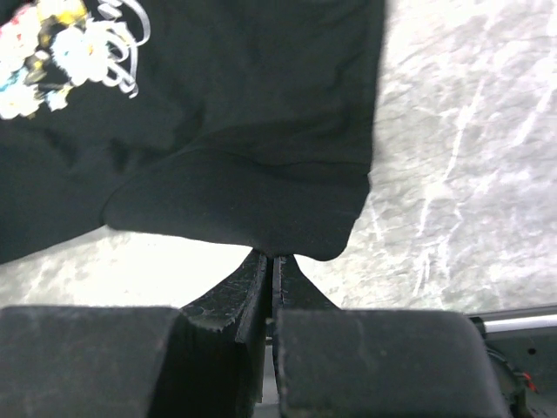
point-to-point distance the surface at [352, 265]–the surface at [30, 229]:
0.340 meters.
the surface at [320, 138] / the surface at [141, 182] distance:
0.175 meters.
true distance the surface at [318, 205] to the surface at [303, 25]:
0.150 meters.
